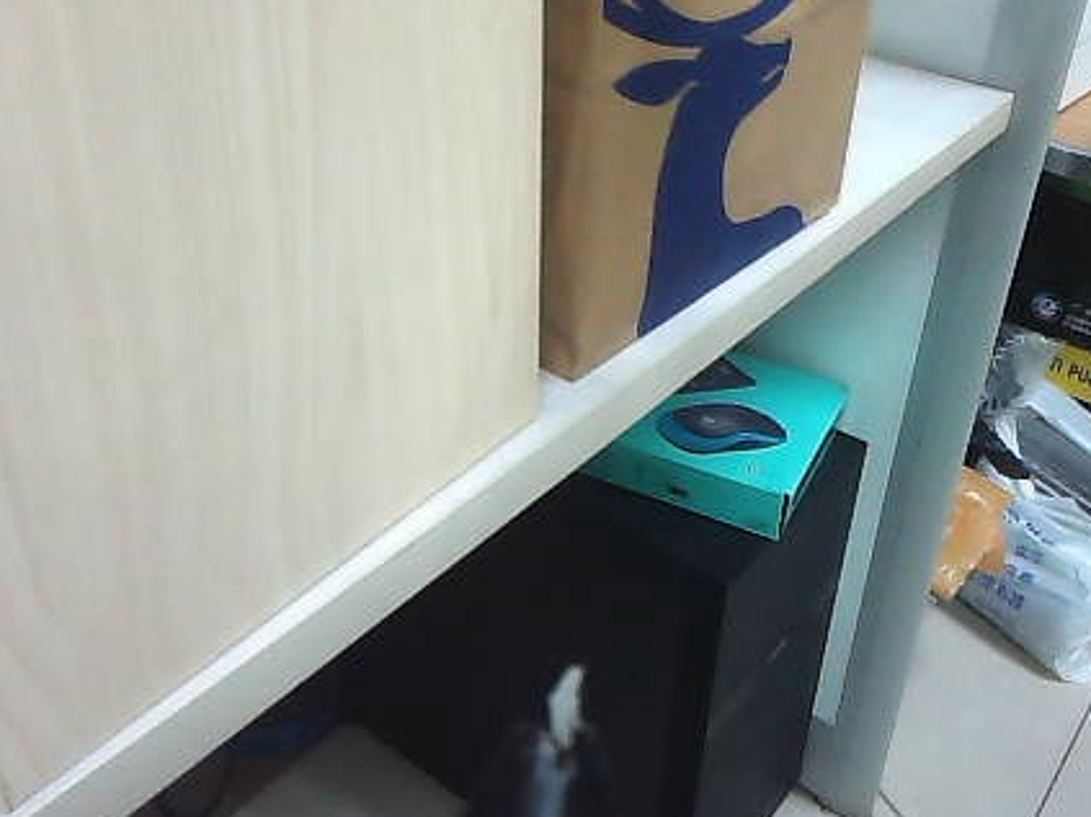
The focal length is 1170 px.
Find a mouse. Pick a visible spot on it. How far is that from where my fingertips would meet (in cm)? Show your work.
Where the fingertips would meet: pixel (559, 768), depth ≈ 9.5 cm
Mouse: pixel (700, 426), depth ≈ 85.4 cm
Ahead = object depth - fingertip depth = 85.4 - 9.5 = 75.9 cm
Right of the fingertips ≈ 2.8 cm
Down from the fingertips ≈ 5.5 cm
Straight-line distance = sqrt(ahead^2 + right^2 + down^2) = sqrt(75.9^2 + 2.8^2 + 5.5^2) = 76.2 cm
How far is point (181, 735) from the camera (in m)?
0.298
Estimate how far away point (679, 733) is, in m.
0.870
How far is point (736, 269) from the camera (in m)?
0.516
